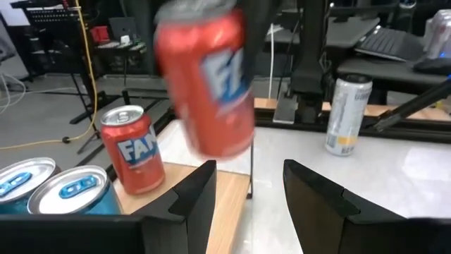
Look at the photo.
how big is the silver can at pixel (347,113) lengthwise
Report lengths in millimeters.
155 millimeters

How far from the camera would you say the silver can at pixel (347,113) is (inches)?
15.8 inches

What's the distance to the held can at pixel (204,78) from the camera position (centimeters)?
14.6 centimeters

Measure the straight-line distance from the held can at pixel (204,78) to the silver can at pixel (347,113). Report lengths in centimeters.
34.1 centimeters

